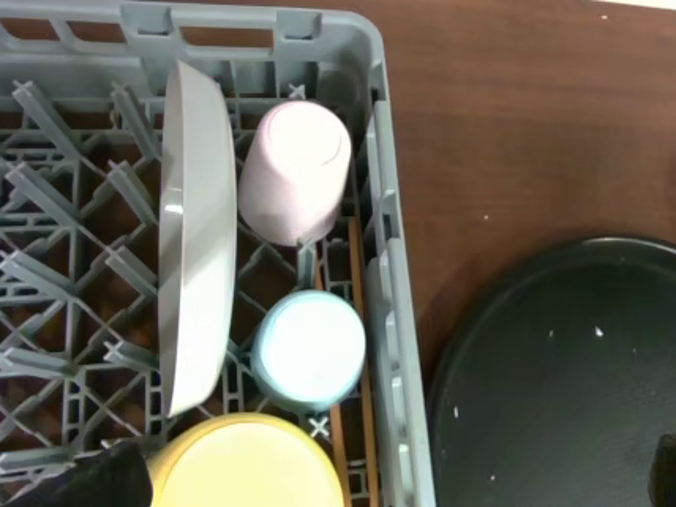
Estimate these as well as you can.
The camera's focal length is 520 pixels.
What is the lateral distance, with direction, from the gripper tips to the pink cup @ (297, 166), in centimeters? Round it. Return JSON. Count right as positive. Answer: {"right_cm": -6}
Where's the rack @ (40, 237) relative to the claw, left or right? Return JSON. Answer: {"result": "left"}
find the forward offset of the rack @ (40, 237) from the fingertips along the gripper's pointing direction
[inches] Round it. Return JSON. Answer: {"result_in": 10}
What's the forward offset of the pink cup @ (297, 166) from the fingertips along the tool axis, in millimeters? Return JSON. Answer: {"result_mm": 233}
